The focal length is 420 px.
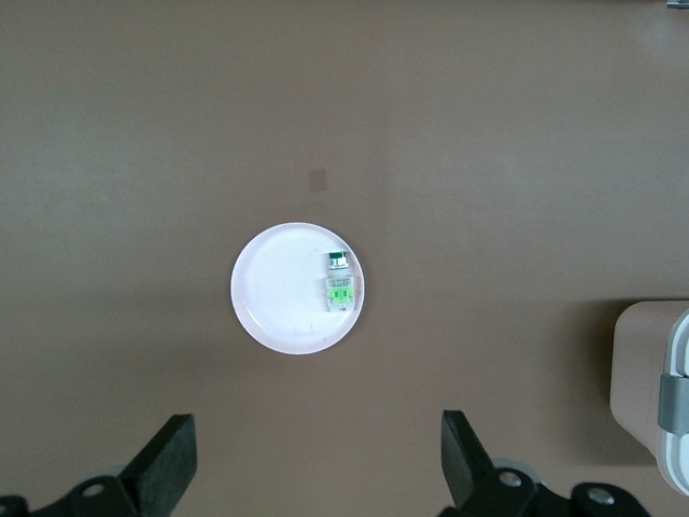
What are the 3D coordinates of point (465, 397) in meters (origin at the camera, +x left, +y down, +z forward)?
(-0.174, 0.200, 0.616)

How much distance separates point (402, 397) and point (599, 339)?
0.305 metres

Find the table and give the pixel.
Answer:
(317, 475)

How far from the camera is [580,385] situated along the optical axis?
0.620m

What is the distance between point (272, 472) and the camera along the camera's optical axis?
0.617 meters

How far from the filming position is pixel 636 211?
601 mm

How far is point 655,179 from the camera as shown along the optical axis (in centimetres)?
59.8

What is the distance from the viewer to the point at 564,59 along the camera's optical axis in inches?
22.83

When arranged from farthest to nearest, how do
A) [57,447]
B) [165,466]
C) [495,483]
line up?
[57,447]
[165,466]
[495,483]

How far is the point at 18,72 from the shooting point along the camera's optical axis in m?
0.560

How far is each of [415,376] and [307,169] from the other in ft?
1.102

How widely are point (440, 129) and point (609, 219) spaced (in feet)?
0.916

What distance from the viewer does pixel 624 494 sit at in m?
0.095

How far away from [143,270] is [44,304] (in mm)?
150

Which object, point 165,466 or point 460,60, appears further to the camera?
point 460,60

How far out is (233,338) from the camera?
1.966 ft

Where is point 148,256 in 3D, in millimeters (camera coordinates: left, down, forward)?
(282, -9, 586)

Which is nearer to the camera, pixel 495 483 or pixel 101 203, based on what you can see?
pixel 495 483
